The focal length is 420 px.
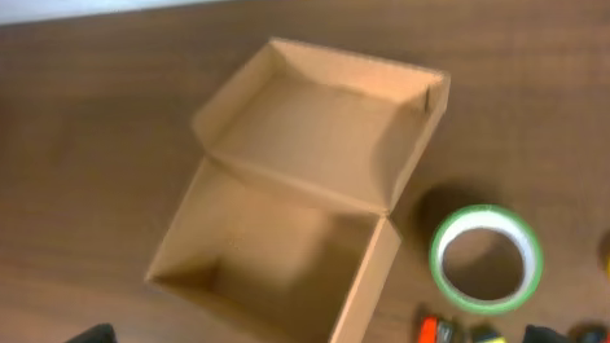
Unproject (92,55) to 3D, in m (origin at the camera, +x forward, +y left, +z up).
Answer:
(0.685, 0.335, 0.184)

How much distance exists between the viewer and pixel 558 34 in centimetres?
43.8

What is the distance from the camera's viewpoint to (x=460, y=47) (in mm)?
472

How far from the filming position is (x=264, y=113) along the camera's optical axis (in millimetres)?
439

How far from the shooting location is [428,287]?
39.8 centimetres

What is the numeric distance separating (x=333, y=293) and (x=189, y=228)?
16.0cm

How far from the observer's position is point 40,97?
0.695 metres

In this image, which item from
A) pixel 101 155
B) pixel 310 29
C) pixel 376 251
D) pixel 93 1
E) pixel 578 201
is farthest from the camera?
pixel 93 1

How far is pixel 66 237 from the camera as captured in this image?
578 millimetres

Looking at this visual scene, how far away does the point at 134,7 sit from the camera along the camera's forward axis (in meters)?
0.686

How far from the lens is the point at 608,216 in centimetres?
36.5

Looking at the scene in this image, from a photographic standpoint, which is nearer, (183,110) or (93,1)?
(183,110)

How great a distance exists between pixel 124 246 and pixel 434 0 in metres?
0.488

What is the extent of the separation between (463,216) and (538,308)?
4.29 inches

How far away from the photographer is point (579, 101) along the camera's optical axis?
1.337 feet

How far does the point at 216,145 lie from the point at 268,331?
190 mm

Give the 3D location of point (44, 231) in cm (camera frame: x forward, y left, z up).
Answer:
(59.6, 36.3, -8.4)

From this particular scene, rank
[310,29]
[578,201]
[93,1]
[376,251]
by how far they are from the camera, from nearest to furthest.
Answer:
[376,251], [578,201], [310,29], [93,1]

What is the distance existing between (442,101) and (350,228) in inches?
6.28

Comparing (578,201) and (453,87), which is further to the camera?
(453,87)

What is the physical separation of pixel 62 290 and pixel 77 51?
1.261ft

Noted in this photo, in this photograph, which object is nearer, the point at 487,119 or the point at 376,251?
the point at 376,251

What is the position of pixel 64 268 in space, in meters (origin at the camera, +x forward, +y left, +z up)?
(0.562, 0.318, -0.129)
